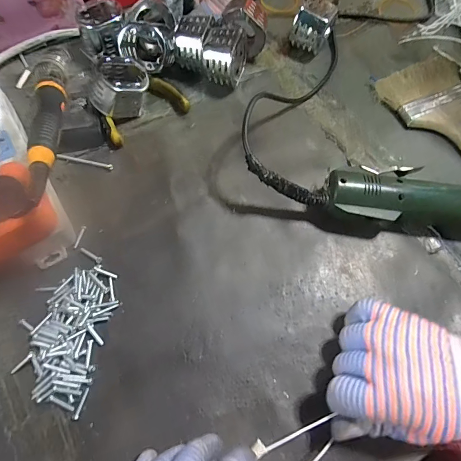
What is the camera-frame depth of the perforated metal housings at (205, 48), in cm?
39.3
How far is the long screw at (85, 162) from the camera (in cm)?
35.9
